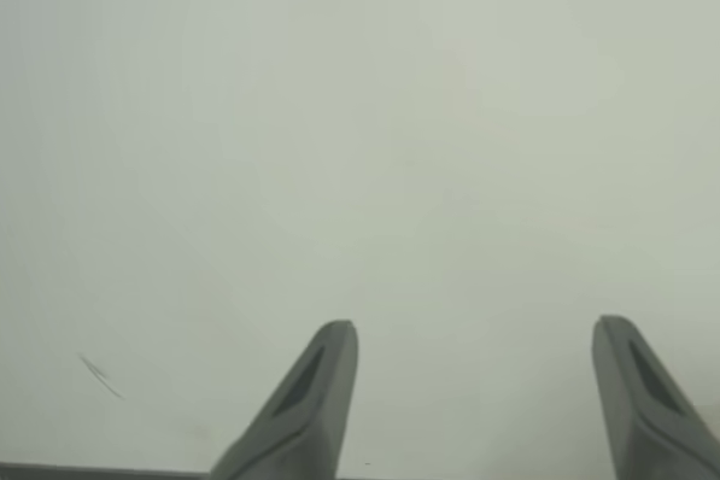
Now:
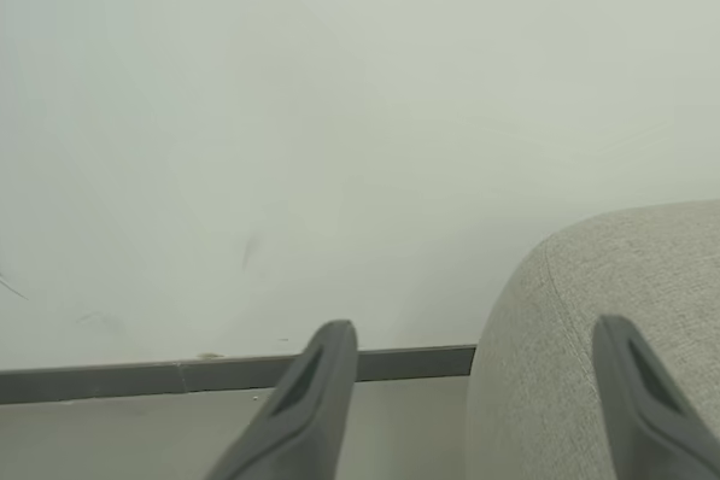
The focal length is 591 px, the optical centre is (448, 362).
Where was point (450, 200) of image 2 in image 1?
[555, 342]
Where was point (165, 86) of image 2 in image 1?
[287, 219]
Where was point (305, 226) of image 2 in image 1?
[405, 356]
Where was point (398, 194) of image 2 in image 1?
[502, 333]
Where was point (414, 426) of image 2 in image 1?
out of view
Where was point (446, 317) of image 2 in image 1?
[538, 456]
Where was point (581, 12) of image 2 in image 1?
[711, 170]
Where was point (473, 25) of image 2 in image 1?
[597, 179]
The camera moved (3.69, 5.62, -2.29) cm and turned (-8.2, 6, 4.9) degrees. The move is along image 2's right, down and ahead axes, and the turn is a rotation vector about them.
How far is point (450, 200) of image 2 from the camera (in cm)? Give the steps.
In image 1: (555, 342)
Lens distortion: small
Without the rotation = (555, 342) rotated by (8.2, -6, -4.9) degrees = (487, 251)
Shift in y = 251 - 200 = 51 px
Pixels from centre = 251 - 362 = -111 px
Depth = (focal length × move down - pixels from centre × move ahead) / shift = (591 × 5.62 - (-111) × (-2.29)) / 51 = (3321.42 - 254.19) / 51 = 3067.23 / 51 = 60.1 cm
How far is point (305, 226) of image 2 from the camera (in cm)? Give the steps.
In image 1: (405, 356)
Lens distortion: small
Without the rotation = (405, 356) rotated by (8.2, -6, -4.9) degrees = (337, 277)
Shift in y = 277 - 226 = 51 px
Pixels from centre = 277 - 362 = -85 px
Depth = (focal length × move down - pixels from centre × move ahead) / shift = (591 × 5.62 - (-85) × (-2.29)) / 51 = (3321.42 - 194.65) / 51 = 3126.77 / 51 = 61.3 cm
